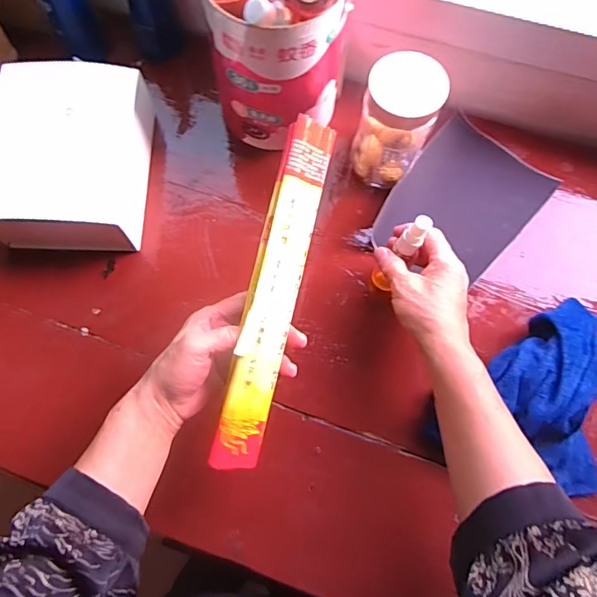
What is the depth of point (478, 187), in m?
0.509
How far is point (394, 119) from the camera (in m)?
0.460
